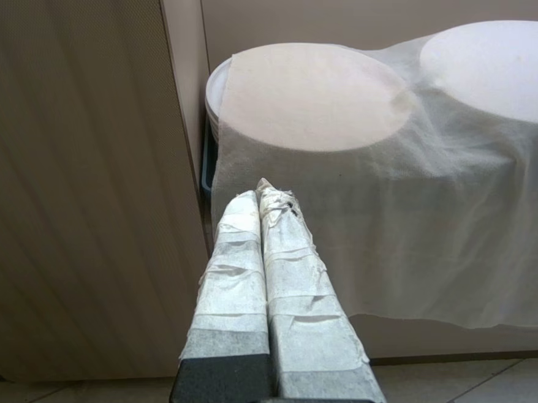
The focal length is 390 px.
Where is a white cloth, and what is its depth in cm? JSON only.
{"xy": [460, 210], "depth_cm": 42.9}
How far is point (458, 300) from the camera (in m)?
0.54
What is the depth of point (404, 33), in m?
0.63
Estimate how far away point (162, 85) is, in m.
0.31
